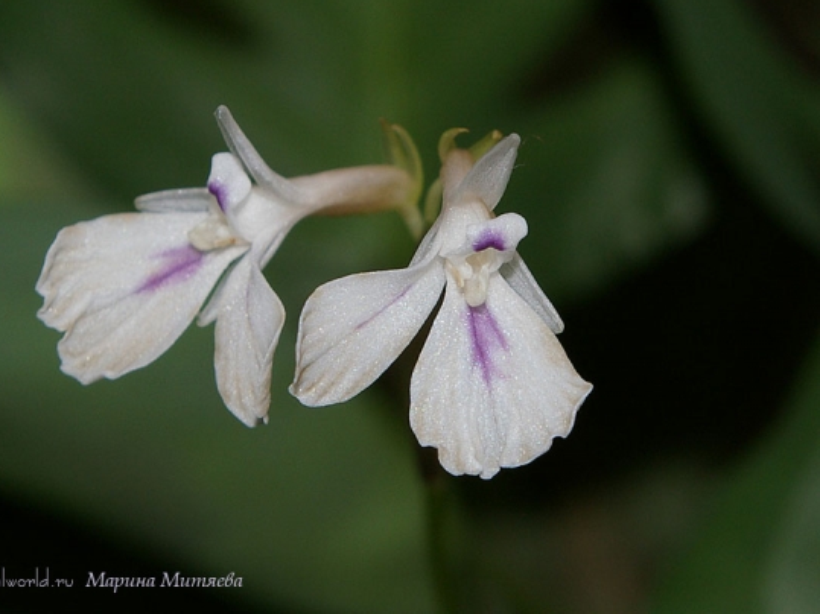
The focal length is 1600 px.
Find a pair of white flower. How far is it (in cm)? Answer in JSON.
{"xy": [343, 321], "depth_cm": 7.9}
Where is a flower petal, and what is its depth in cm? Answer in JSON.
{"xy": [125, 289], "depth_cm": 8.6}
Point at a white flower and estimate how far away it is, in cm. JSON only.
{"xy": [189, 262], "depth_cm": 8.6}
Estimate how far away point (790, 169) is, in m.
0.106
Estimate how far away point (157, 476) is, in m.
0.102
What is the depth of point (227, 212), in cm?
8.3
